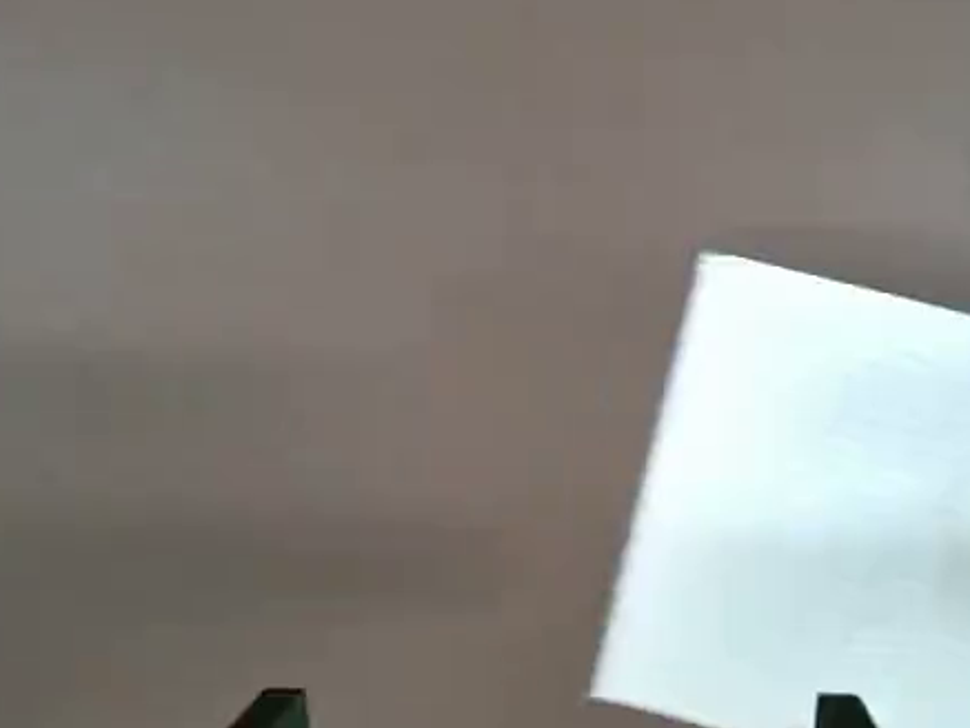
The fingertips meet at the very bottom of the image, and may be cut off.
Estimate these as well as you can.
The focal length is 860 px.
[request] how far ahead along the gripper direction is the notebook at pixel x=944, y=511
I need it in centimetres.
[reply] 23.0 centimetres.
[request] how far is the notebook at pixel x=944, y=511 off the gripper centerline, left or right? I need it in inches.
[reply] About 6.0 inches right.
